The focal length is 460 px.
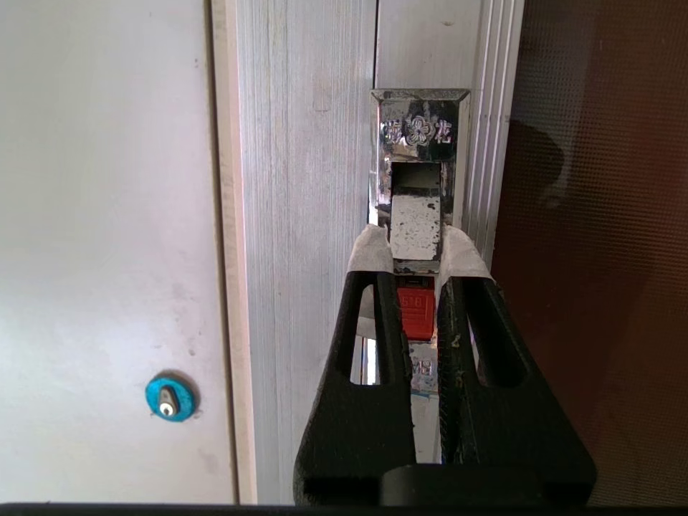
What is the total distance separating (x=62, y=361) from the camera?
0.437 metres

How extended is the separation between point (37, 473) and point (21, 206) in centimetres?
27.7

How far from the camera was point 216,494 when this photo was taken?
455 mm

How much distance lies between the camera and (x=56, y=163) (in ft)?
1.245

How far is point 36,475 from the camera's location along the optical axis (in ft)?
1.588

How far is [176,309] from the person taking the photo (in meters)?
0.403

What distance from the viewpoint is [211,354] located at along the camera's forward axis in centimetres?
40.9

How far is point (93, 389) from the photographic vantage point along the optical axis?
0.441 meters

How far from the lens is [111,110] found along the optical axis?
1.180 ft

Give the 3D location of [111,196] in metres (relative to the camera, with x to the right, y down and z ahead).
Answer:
(-0.185, -0.049, 0.381)

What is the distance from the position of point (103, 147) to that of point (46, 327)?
17.8 centimetres

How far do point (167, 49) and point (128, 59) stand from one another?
0.103ft

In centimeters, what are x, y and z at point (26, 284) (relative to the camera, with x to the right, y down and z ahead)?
(-27.6, 2.4, 41.9)

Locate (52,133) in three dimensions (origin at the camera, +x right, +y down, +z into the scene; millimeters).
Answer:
(-226, -97, 373)

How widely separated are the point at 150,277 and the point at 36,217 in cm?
10.4

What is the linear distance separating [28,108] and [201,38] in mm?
152

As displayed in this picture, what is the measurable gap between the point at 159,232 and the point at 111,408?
0.610 feet

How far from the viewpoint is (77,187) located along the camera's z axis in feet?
1.258
